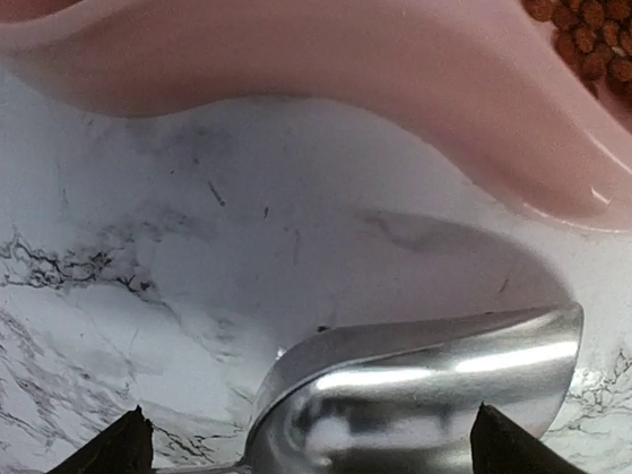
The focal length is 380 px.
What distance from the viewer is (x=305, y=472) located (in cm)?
11.5

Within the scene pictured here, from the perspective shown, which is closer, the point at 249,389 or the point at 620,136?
the point at 620,136

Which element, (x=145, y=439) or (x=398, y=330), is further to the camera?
(x=398, y=330)

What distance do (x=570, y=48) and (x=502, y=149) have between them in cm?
4.7

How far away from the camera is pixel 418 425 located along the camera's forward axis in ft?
0.37

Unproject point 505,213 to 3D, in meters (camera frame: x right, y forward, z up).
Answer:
(0.059, 0.108, 0.007)

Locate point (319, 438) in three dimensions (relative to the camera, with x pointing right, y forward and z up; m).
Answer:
(0.001, 0.113, -0.066)

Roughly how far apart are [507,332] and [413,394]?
0.119ft

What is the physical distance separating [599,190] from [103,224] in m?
0.15

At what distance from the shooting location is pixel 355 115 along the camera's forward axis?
4.28 inches

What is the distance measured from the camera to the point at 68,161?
0.403 ft

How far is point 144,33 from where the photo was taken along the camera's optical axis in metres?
0.07

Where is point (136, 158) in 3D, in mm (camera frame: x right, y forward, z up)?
(-62, 119, 27)

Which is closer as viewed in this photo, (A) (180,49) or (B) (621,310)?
(A) (180,49)

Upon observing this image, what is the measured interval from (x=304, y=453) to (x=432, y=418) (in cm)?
4.4

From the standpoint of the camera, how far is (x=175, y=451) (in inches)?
5.65

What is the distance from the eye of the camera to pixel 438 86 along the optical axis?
7.2 centimetres

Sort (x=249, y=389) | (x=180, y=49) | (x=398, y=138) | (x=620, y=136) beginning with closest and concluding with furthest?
(x=620, y=136) → (x=180, y=49) → (x=398, y=138) → (x=249, y=389)

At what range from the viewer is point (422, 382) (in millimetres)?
112

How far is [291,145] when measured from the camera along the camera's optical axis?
0.11 meters

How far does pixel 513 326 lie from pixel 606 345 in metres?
0.05

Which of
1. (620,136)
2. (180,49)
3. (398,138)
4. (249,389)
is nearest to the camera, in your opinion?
(620,136)
